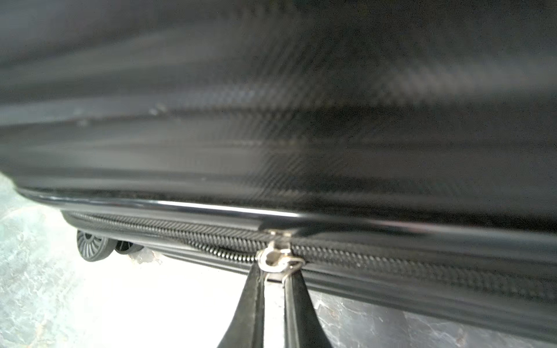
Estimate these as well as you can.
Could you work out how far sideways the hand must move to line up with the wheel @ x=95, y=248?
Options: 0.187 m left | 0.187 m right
0.187 m left
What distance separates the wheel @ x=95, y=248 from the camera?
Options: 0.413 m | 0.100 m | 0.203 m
0.203 m
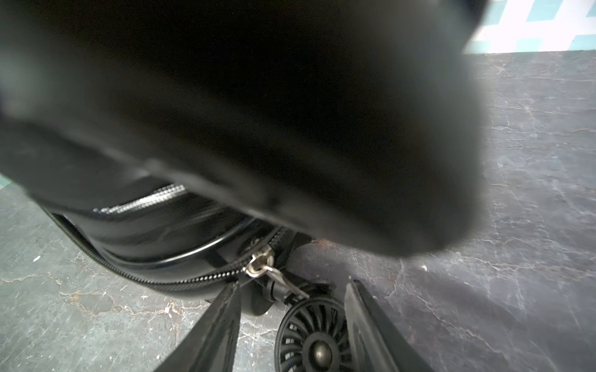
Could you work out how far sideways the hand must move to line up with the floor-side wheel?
0.009 m right
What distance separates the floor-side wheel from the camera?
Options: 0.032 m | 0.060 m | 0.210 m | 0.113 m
0.113 m
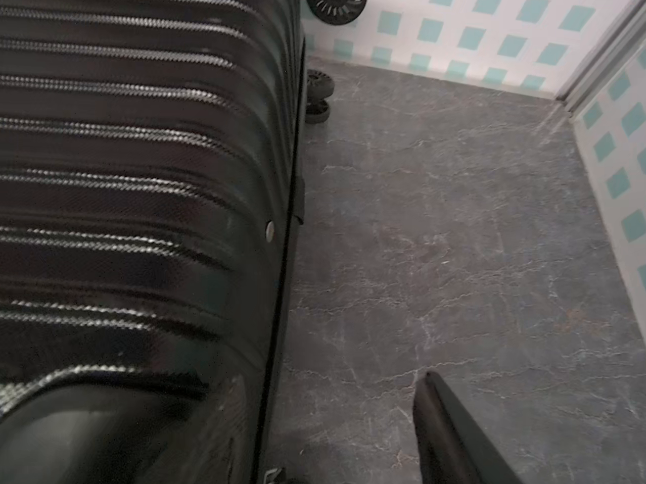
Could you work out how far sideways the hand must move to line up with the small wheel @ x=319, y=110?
0.018 m left
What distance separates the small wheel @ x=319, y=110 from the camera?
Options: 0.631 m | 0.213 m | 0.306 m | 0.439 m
0.439 m
